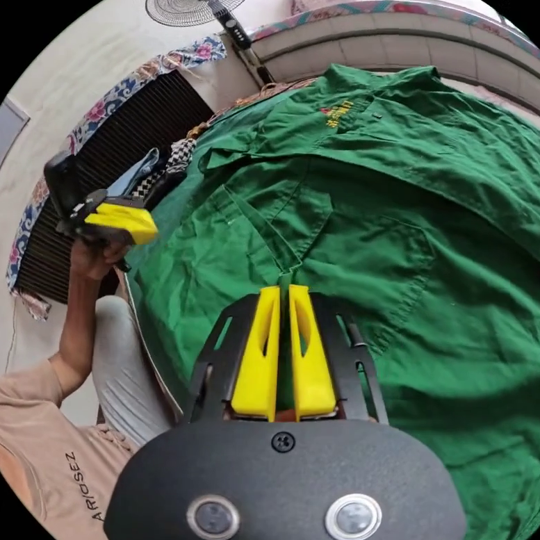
Operator: Depth estimate for the surface at (409, 157), please. Use centimetres.
Robot: 19.4
Operator: Looking at this photo, is the surface at (394, 310) farther from the camera than the surface at (291, 196)? Reply YES or NO.
Robot: NO
Operator: Who is nearer to the camera, the surface at (361, 204) or the surface at (456, 332)?
Robot: surface at (456, 332)
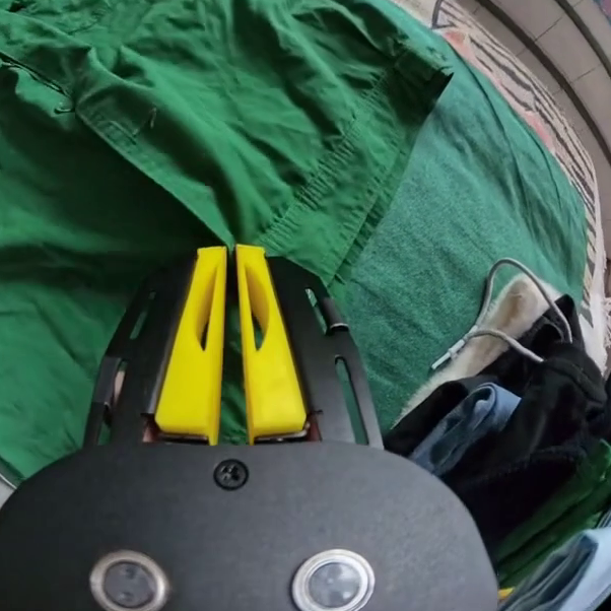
Operator: Depth estimate for the surface at (331, 37), please. Use centimetres.
Robot: 25.6
Operator: Looking at this photo, is the surface at (234, 98) farther from the camera than the surface at (424, 356)? Reply YES or NO.
Robot: NO
Operator: Who is nearer to the camera, the surface at (304, 201) or the surface at (380, 306)?
Robot: surface at (304, 201)
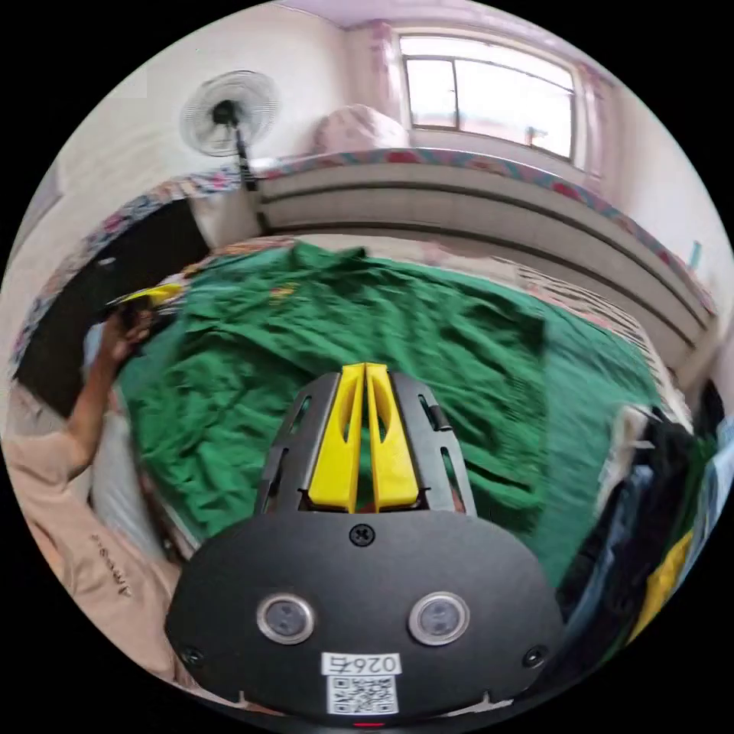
Operator: Depth estimate for the surface at (440, 339), please. Use centimetres.
Robot: 41.6
Operator: Looking at this photo, is the surface at (199, 521) farther from the camera than the surface at (211, 267)? Reply YES or NO.
Robot: NO
Operator: Who is nearer to the camera, the surface at (492, 232) or the surface at (543, 420)?
Robot: surface at (543, 420)
